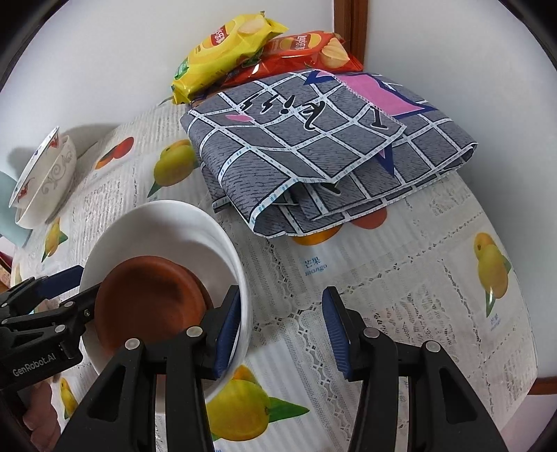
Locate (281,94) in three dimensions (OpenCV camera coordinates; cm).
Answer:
(-0.1, -14.1, 17.7)

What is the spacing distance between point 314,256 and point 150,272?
0.357 ft

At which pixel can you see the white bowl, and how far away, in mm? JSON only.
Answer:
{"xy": [167, 229], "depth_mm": 124}

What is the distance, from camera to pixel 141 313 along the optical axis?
0.320ft

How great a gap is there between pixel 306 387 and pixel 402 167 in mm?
187

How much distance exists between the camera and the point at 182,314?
0.333 feet

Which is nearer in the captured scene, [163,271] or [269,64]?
[163,271]

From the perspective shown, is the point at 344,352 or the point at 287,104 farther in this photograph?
the point at 287,104

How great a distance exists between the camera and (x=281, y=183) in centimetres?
10.6

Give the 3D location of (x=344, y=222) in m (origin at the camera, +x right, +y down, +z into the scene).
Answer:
(0.042, -0.010, 0.143)

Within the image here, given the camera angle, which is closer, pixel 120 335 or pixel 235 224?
pixel 120 335

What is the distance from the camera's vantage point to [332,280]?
144 mm

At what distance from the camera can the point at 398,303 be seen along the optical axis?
0.428ft

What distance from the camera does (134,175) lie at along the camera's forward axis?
21.0cm

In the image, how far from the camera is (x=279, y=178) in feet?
0.35

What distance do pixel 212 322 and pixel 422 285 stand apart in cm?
14.2

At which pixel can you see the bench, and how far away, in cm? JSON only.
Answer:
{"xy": [400, 278], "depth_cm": 13.8}

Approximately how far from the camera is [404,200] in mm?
162
